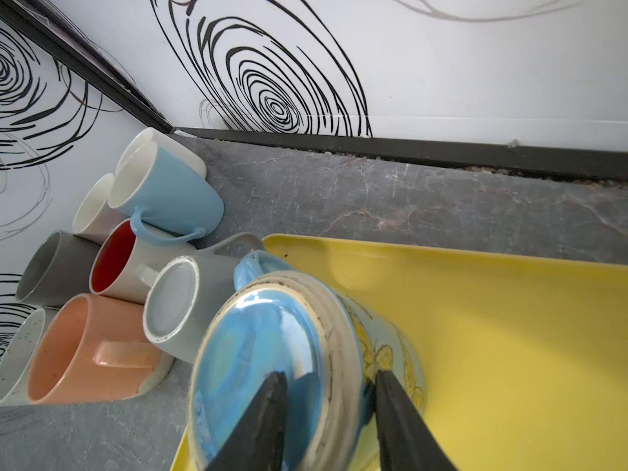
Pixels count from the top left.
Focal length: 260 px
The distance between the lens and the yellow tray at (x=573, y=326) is 15 centimeters.
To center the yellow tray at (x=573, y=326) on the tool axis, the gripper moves 14 centimeters to the right and 2 centimeters down.
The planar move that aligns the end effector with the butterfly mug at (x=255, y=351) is 3 centimeters to the left and 1 centimeter up.
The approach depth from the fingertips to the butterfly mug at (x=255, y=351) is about 1 centimeter.
